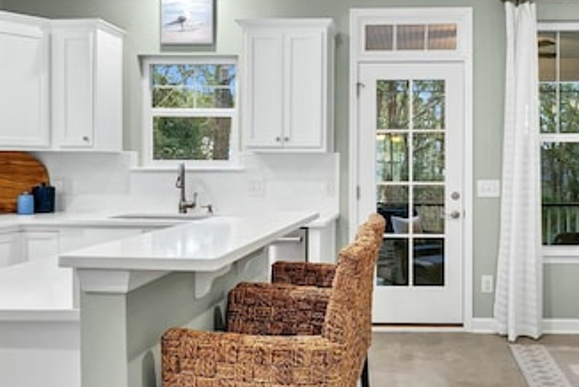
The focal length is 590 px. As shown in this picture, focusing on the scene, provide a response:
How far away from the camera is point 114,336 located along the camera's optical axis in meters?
1.45

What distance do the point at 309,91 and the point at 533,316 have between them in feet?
7.47

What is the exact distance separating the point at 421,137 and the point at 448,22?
2.91 ft

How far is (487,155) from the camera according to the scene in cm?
422

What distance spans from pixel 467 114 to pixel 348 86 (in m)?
0.92

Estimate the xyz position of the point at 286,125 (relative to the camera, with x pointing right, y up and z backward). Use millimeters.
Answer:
(-4, 485, -4207)

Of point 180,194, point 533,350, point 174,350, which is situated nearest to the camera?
point 174,350

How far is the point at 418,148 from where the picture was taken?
4357mm

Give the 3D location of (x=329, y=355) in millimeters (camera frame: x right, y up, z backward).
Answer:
(100, -390, -1422)

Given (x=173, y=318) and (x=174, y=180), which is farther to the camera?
(x=174, y=180)

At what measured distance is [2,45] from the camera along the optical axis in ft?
13.9

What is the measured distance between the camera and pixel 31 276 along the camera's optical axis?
1987mm

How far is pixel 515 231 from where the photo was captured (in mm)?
4018

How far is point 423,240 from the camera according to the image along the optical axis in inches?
172

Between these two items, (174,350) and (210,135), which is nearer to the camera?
(174,350)

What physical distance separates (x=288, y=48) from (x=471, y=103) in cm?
140

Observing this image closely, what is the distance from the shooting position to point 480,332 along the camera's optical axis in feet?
13.9

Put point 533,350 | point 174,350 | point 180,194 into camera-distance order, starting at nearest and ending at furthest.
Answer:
point 174,350 → point 533,350 → point 180,194

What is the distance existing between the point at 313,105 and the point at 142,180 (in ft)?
4.84

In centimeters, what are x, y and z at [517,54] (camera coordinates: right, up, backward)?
(166, 102, -406)

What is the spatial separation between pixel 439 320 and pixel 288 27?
2.43m

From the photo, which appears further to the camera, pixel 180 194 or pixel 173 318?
pixel 180 194

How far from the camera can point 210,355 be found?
57.6 inches
